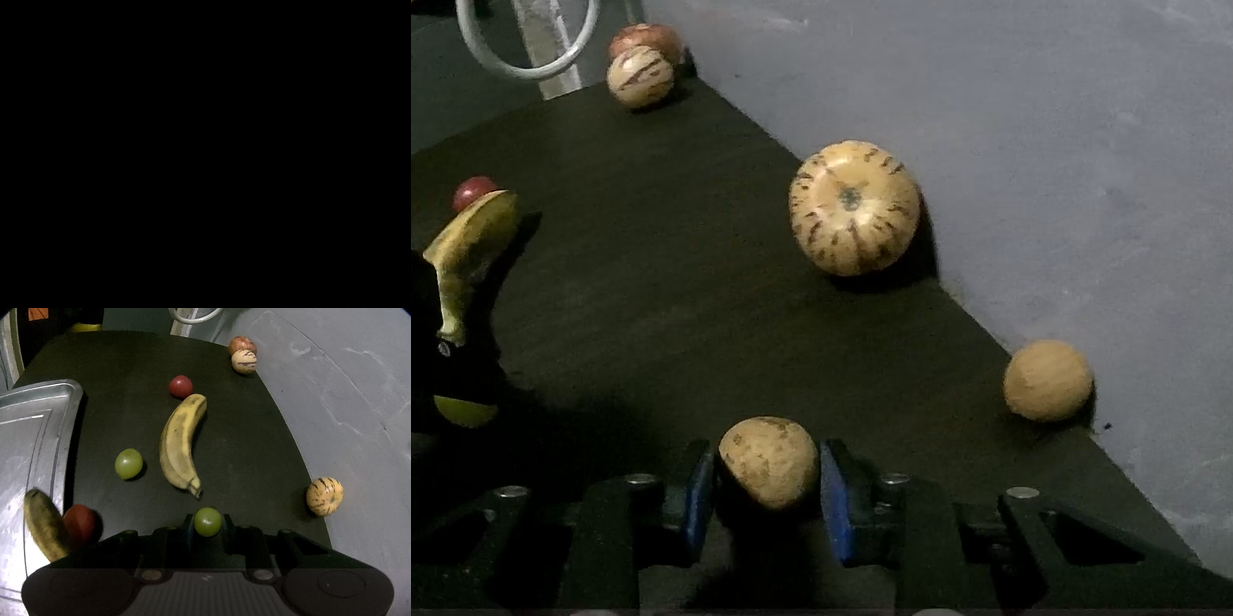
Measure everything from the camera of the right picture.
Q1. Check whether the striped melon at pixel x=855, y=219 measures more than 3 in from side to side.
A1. No.

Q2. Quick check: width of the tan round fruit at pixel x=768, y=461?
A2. 2.6 cm.

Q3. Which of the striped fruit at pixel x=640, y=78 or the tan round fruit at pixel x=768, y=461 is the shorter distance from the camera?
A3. The tan round fruit.

